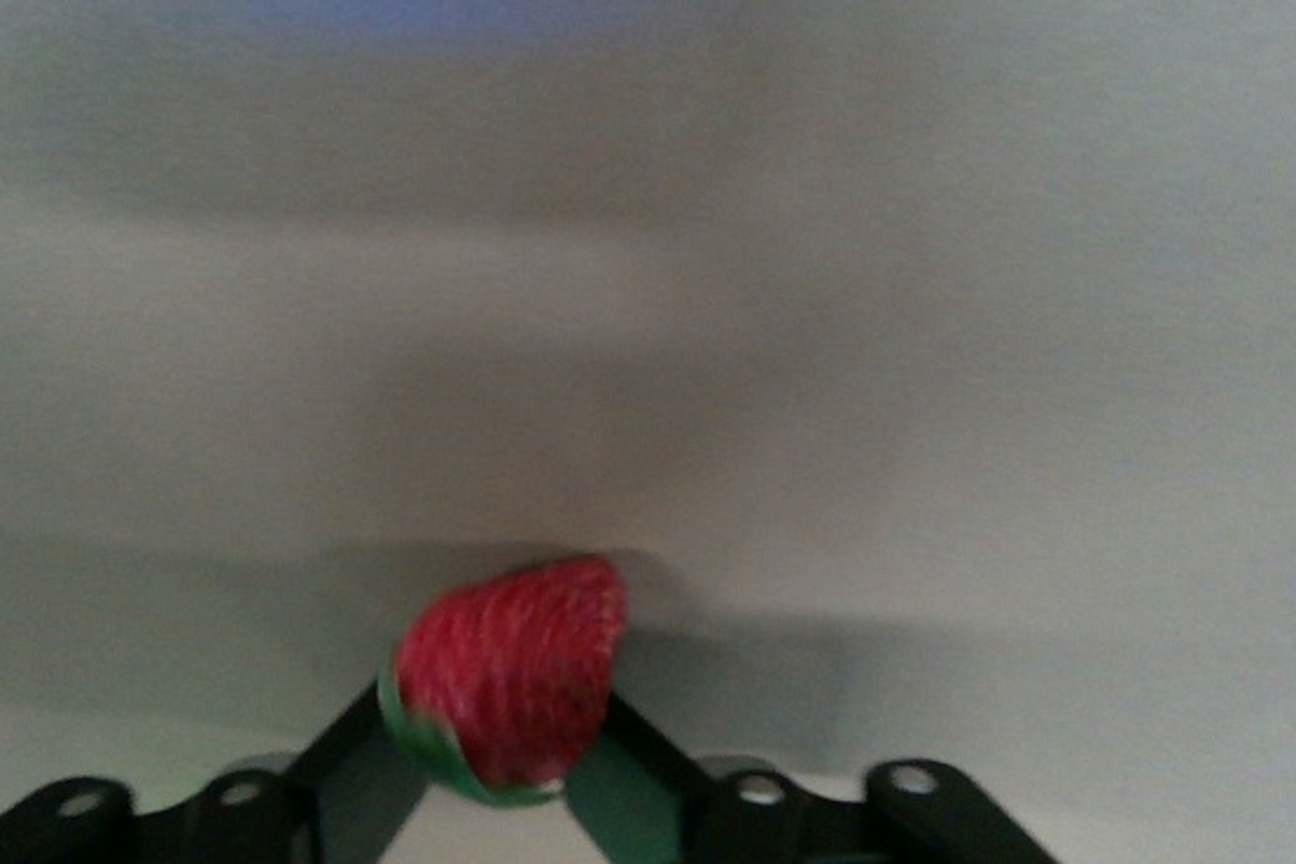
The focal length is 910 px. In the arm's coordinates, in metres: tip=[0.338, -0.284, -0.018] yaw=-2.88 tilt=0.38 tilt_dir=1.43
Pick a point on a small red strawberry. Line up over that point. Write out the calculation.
Small red strawberry: pixel (493, 690)
Spot straight below the gripper: (499, 713)
Error right in the picture ≈ 0.007 m
Error up in the picture ≈ 0.037 m
Picture right, in the arm's axes = (cos(yaw), sin(yaw)) = (cos(-2.88), sin(-2.88)) = (-0.966, -0.259)
Picture up, in the arm's axes = (-sin(yaw), cos(yaw)) = (0.259, -0.966)
Move = error right × picture right + error up × picture up = 0.007 × (-0.966, -0.259) + 0.037 × (0.259, -0.966) = (0.003, -0.038) m
New position = tip + move = (0.338, -0.284) + (0.003, -0.038) = (0.341, -0.322) m
Length of the move = √(0.003² + (-0.038)²) = 0.038 m
Lined up already (within 0.02 m)? 0.038 ≥ 0.02, so no
